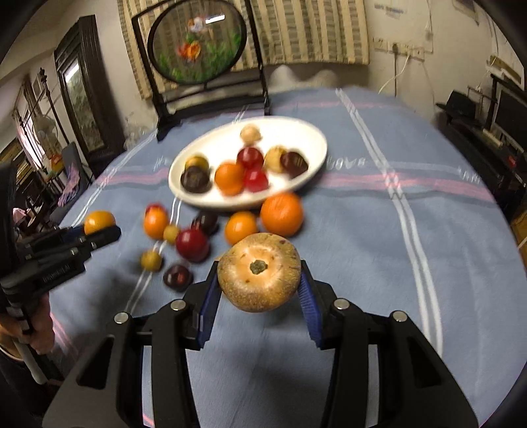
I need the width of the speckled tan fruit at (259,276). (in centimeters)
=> 4.5 cm
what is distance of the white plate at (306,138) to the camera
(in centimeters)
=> 32.6 cm
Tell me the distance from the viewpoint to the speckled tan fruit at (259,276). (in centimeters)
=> 9.8 cm
